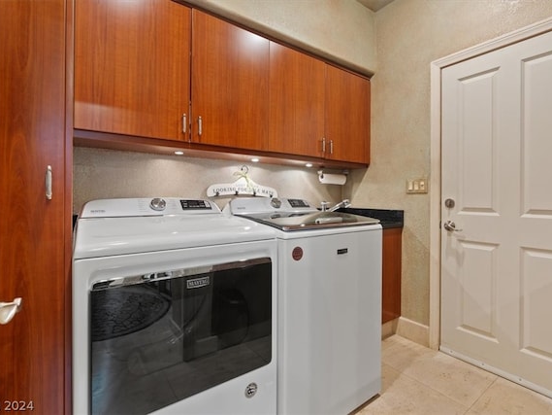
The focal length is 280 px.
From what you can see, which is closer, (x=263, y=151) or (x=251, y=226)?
(x=251, y=226)

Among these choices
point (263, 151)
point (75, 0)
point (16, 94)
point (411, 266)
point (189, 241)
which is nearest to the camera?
point (16, 94)

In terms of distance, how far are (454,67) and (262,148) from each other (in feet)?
4.72

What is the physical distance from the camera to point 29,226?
761 mm

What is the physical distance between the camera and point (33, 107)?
0.76 m

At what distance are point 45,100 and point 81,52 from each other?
2.06ft

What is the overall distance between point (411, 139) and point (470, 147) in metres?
0.41

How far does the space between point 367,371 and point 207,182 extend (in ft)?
4.88

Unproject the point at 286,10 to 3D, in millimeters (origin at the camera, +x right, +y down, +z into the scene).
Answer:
(71, -1275, 1836)

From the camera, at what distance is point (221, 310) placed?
112 centimetres

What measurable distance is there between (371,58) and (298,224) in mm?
1835

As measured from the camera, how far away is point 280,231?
1257 millimetres

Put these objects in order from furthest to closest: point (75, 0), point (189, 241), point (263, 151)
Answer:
point (263, 151) → point (75, 0) → point (189, 241)

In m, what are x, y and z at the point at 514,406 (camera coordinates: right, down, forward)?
(1.27, 1.06, 1.47)

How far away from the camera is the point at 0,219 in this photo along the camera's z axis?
0.69 m

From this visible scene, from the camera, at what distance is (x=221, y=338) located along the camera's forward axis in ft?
3.67

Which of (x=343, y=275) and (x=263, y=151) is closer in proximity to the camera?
(x=343, y=275)

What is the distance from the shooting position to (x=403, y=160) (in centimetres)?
221

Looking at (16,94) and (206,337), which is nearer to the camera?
(16,94)

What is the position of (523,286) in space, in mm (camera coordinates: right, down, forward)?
(1469, 466, 1639)

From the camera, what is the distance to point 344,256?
1397 millimetres

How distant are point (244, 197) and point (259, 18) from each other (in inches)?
43.9

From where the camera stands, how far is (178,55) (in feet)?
4.88
